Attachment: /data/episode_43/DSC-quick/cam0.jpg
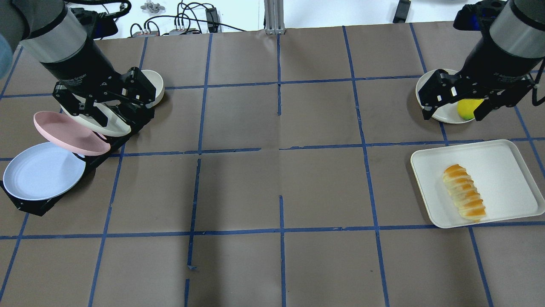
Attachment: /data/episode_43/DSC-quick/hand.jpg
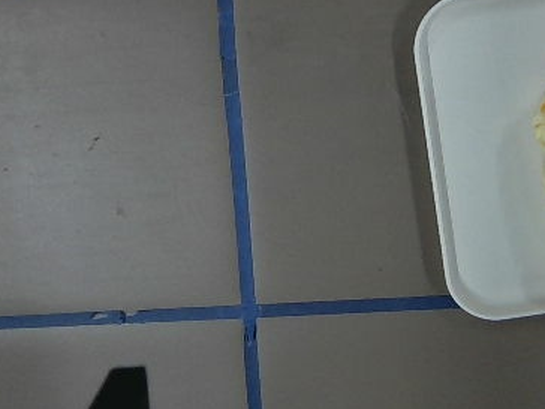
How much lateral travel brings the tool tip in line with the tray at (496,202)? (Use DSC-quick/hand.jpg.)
right: 11.6 cm

